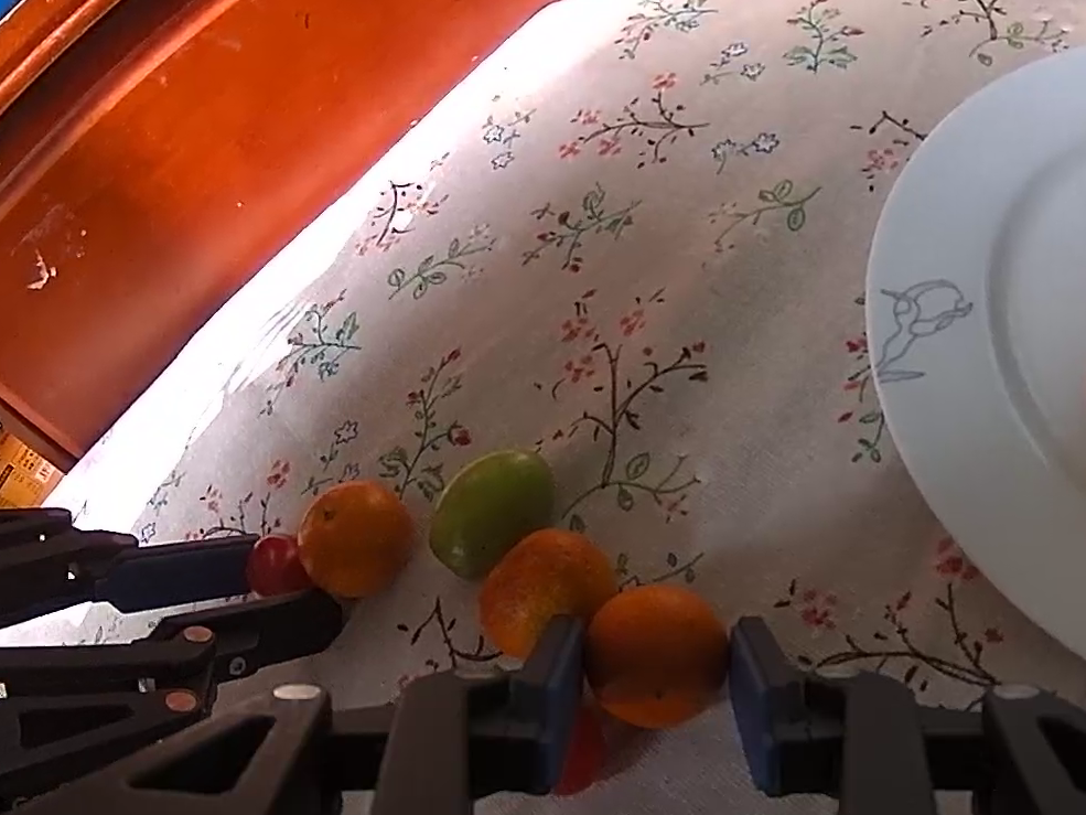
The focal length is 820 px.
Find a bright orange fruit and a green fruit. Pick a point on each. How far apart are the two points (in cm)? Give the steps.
Bright orange fruit: pixel (555, 570), depth ≈ 16.7 cm
Green fruit: pixel (500, 495), depth ≈ 19.6 cm
Offset in the image plane ≈ 2.1 cm
Depth offset = 19.6 - 16.7 = 2.9 cm
Distance = √(offset in the image plane² + depth offset²) = √(2.1² + 2.9²) = 3.6 cm
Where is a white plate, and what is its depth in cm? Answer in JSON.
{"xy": [1021, 232], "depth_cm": 19.4}
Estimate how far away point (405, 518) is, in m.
0.22
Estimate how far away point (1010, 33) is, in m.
0.24
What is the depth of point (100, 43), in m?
0.25
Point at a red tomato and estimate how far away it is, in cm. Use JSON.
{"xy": [273, 566], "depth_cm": 21.3}
